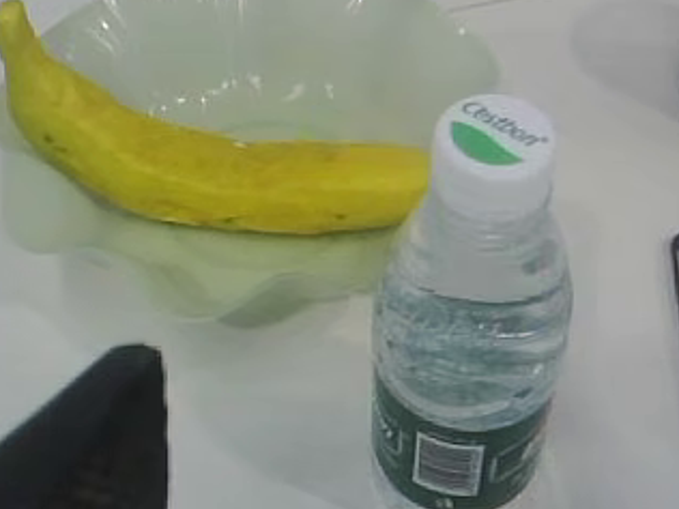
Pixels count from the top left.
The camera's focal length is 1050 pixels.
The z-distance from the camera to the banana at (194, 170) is 460 millimeters.
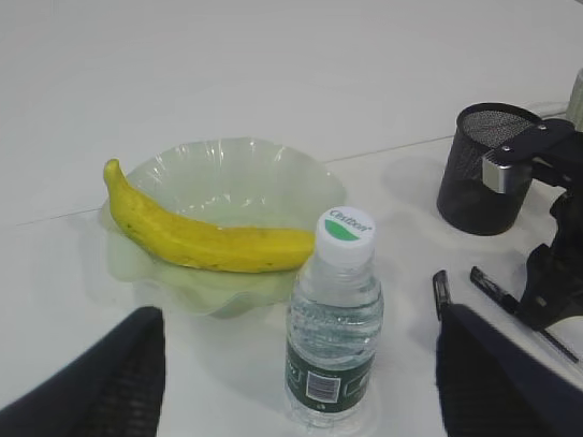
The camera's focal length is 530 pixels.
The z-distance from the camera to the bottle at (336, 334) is 311 millimeters.
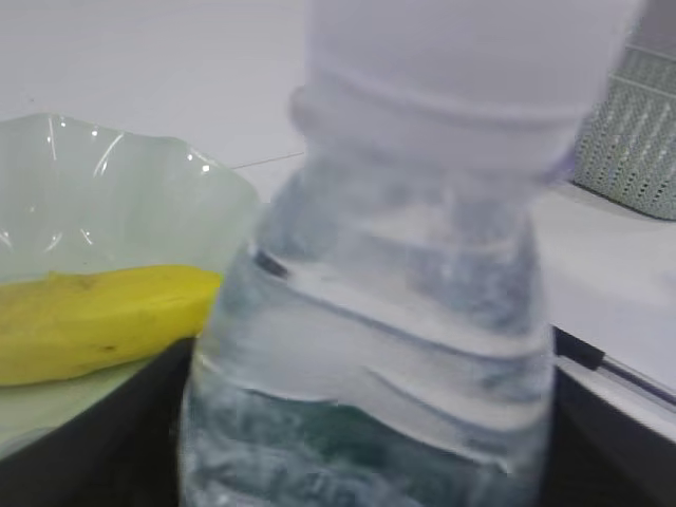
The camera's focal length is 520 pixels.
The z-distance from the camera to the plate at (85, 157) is 276 millimeters.
